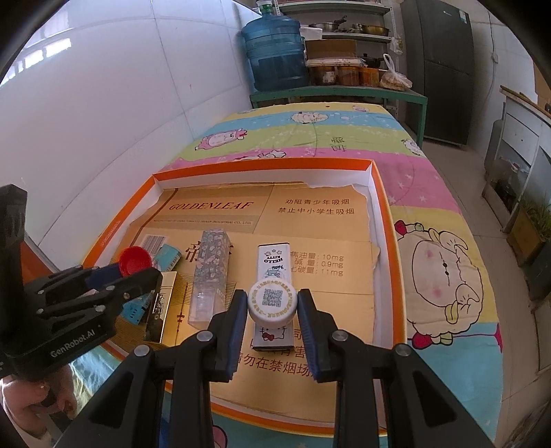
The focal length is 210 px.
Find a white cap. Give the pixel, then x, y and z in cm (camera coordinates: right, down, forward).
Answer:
[272,302], at (-0.1, 3.6, 11.8)

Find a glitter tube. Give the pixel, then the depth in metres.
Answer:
(210, 272), 0.145 metres

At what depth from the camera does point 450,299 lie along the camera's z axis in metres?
0.116

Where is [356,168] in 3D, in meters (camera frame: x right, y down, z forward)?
(0.088, -0.076, 0.202)

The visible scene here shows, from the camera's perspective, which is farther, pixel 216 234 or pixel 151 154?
pixel 151 154

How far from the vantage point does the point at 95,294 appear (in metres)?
0.099

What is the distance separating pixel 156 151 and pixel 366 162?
0.407 meters

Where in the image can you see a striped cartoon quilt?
(440, 248)

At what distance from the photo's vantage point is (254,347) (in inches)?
4.59

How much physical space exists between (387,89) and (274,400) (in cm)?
107.6

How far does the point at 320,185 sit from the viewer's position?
0.226 metres

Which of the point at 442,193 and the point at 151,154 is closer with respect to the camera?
the point at 442,193

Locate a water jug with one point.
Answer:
(275, 55)

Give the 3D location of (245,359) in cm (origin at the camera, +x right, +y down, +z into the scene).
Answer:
(-1.9, 7.7, 12.1)

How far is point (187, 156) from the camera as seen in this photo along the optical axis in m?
0.378

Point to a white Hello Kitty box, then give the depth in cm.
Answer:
[273, 262], 15.1 cm

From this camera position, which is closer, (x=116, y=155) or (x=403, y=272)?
(x=403, y=272)

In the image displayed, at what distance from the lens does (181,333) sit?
0.138 metres

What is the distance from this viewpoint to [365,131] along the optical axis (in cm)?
33.5

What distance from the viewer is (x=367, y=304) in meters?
0.131

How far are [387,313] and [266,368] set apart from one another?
84mm

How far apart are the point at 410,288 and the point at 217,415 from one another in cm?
16.1
